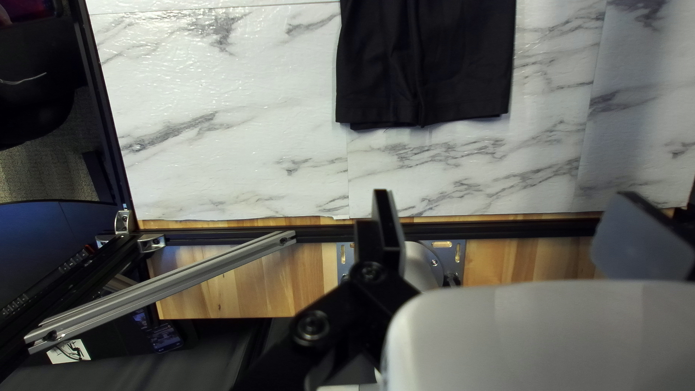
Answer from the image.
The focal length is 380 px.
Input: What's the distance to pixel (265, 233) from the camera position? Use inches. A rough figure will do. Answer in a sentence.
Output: In camera coordinates, pixel (265, 233) has a depth of 22 in.
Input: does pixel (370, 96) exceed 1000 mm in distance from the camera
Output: No
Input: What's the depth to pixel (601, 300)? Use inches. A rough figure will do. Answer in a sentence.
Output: The z-distance from the camera to pixel (601, 300) is 3 in.
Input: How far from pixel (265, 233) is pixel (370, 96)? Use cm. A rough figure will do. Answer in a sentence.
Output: The estimated distance from pixel (265, 233) to pixel (370, 96) is 24 cm.
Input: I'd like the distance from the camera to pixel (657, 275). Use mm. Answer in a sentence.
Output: The estimated depth of pixel (657, 275) from the camera is 119 mm.
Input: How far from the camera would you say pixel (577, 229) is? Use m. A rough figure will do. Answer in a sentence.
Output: Pixel (577, 229) sits 0.53 m from the camera.
